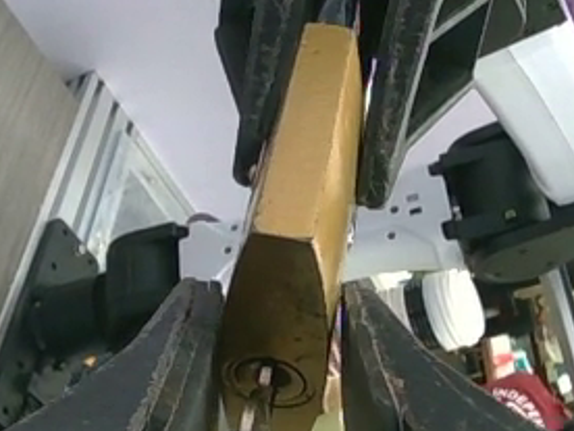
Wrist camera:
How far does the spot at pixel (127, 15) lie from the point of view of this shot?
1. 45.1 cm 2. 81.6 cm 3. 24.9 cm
2
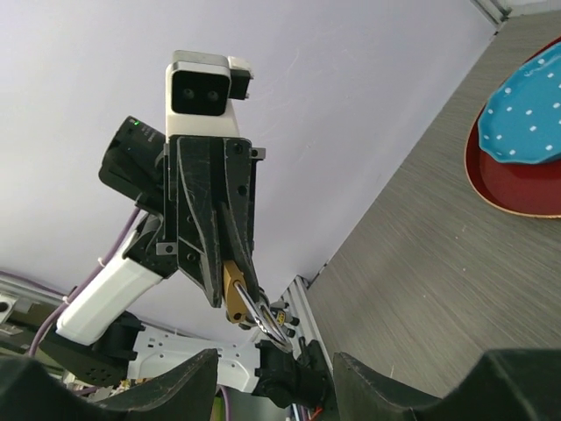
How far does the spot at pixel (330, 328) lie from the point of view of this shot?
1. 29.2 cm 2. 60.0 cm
2
